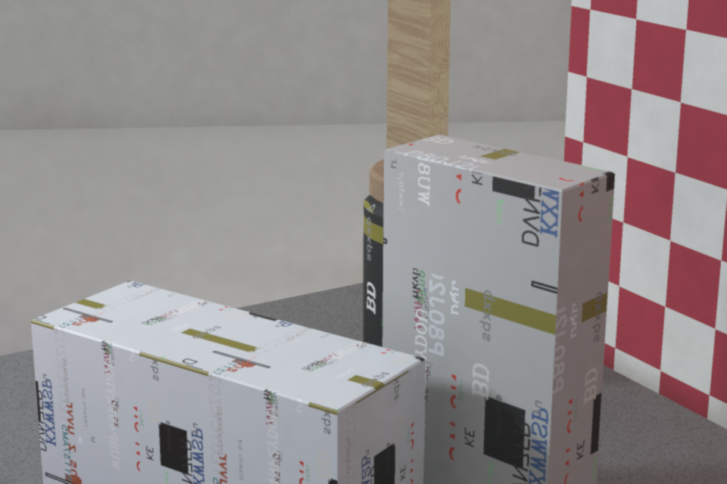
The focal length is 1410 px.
Query: Depth of the point at [384, 41] from the viewer? Write numbers in words.
Result: four hundred eleven centimetres
Query: Nearer to camera: the point at [508, 405], or the point at [248, 197]?
Result: the point at [508, 405]
Query: Compute the depth of the point at [345, 10] in camera coordinates. Write numbers in words.
Result: four hundred seven centimetres
